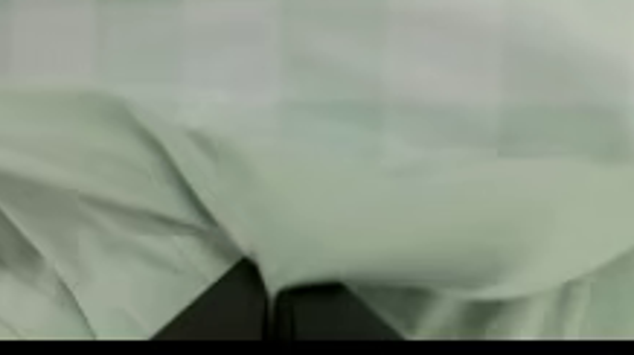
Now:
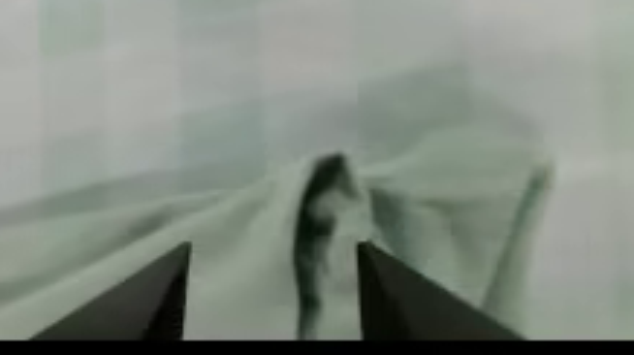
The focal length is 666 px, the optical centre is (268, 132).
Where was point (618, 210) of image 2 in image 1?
out of view
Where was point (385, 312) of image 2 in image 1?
on the gripper
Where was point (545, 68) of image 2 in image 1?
out of view
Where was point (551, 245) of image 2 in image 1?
out of view
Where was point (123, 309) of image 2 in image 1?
on the gripper
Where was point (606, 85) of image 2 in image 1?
out of view
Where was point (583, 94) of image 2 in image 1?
out of view
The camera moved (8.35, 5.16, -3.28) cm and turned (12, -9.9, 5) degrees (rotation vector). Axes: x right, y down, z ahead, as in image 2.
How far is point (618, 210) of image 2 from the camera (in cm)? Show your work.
Same point in image 1: out of view, so can't triangulate
Estimated depth ≈ 20.6 cm
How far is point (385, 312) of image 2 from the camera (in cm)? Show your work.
Same point in image 1: it moves with the camera, so can't triangulate
Estimated depth ≈ 16.6 cm
